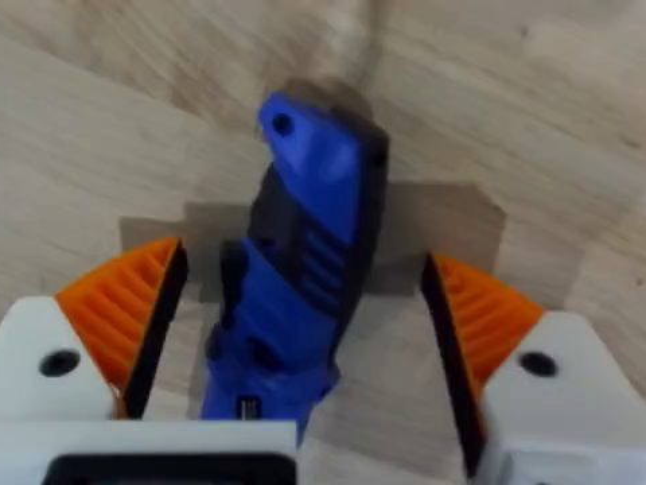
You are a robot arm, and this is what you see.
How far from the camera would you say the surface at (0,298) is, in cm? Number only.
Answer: 21.7
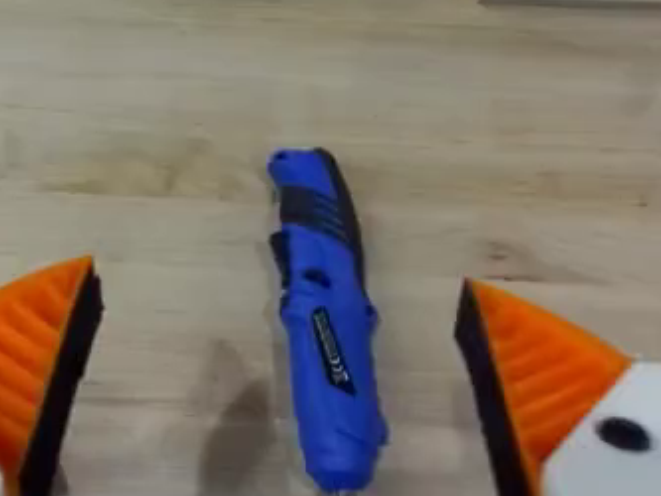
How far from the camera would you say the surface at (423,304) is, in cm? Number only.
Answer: 46.4
